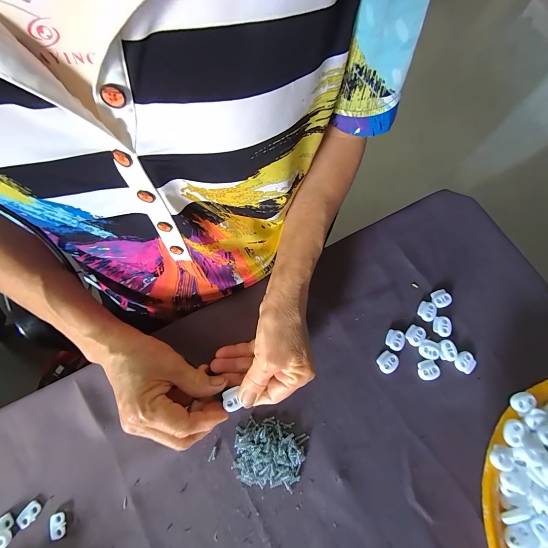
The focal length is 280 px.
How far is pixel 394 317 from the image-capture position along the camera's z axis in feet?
1.034

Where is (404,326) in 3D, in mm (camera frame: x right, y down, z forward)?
(146, 58, 312)

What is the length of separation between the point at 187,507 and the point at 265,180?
292mm

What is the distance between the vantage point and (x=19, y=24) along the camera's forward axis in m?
0.113

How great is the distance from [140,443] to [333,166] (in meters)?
0.326

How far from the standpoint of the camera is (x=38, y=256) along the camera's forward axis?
25.8 cm

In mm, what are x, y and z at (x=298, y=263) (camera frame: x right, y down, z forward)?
(22, -9, 249)

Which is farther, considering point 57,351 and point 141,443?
point 57,351

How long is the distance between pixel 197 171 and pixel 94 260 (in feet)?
0.540

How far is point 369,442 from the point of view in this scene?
0.276 meters

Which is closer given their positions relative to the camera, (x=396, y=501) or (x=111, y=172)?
(x=111, y=172)

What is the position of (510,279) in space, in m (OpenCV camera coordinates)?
(0.276, 0.007, 0.325)

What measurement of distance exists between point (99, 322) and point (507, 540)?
39.2 cm

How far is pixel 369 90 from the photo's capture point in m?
0.209

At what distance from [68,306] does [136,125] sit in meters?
0.187

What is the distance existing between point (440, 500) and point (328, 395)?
5.33 inches

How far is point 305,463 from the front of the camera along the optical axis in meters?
0.265

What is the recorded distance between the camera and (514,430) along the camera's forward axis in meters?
0.242

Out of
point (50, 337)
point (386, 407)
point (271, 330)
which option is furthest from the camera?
point (50, 337)

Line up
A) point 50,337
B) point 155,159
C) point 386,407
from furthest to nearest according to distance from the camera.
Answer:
1. point 50,337
2. point 386,407
3. point 155,159

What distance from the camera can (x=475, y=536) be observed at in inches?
9.82

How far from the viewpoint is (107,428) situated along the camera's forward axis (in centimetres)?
26.9

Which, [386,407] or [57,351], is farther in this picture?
[57,351]
